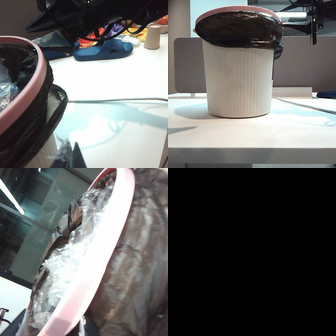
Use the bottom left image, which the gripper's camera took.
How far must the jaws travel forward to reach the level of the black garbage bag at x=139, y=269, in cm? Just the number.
2.2
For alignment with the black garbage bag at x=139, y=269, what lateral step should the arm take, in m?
right by 0.055
